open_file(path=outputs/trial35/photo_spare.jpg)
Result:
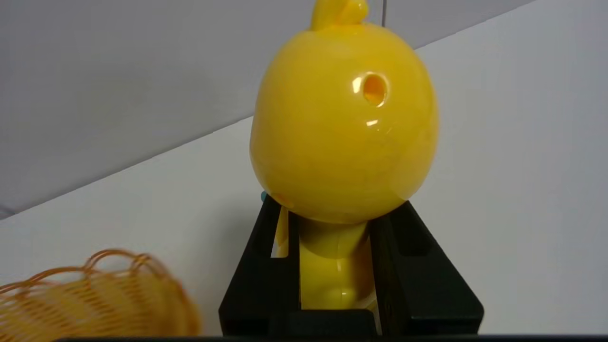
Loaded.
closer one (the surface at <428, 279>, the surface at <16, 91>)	the surface at <428, 279>
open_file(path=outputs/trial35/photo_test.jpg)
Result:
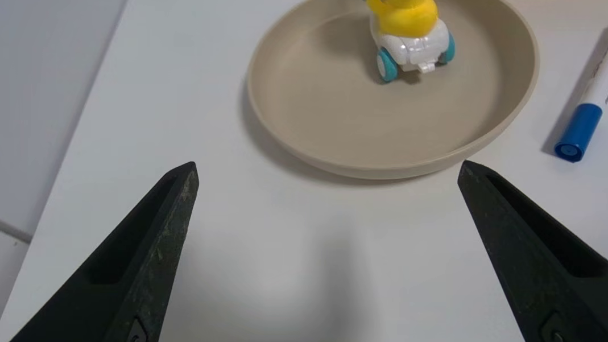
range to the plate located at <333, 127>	28.4 cm
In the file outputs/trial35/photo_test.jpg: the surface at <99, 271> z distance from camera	7.6 cm
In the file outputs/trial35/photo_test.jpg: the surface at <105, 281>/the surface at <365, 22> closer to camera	the surface at <105, 281>
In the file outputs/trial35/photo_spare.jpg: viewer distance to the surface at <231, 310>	6.8 cm
